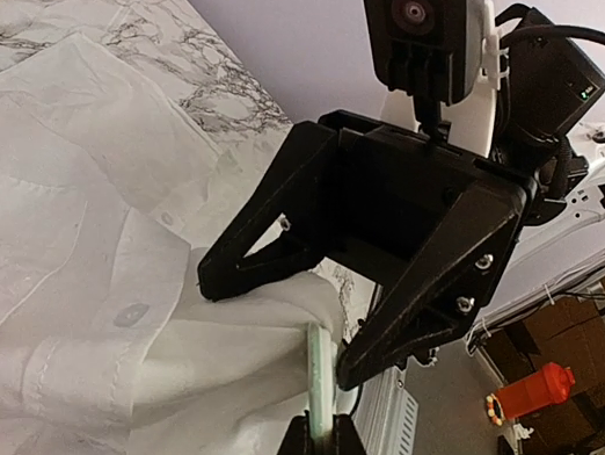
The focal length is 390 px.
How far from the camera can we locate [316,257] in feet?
0.58

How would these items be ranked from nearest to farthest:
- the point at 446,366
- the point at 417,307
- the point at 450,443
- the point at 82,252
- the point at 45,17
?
the point at 417,307 → the point at 82,252 → the point at 45,17 → the point at 450,443 → the point at 446,366

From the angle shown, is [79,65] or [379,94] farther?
[379,94]

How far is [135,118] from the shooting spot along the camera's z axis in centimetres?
37.0

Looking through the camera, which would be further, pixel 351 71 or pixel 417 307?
pixel 351 71

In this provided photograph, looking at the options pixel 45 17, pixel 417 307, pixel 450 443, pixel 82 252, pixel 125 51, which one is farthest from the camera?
pixel 450 443

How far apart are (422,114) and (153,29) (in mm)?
497

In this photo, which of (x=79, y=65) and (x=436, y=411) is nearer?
(x=79, y=65)

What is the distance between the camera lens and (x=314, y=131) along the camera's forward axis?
155 mm

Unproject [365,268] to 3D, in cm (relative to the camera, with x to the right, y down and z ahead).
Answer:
(2.9, 1.9, 17.9)

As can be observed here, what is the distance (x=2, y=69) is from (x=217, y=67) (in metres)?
0.35

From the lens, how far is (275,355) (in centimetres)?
12.0

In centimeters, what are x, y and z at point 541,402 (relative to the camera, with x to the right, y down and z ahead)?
(48.7, 35.9, 64.3)

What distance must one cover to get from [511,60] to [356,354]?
0.538ft

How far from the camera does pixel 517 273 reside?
0.69 meters

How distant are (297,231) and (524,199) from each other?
0.307ft

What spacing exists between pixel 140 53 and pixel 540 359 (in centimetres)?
244.4

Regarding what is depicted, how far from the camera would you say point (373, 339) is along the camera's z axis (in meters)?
0.10

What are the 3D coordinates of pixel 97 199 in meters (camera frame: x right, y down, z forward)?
(-0.161, -0.022, 0.279)

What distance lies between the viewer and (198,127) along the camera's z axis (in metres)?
0.45

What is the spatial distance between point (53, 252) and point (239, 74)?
482 millimetres

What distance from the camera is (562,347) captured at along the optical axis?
1.88 m

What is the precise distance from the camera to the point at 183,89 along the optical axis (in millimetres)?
471
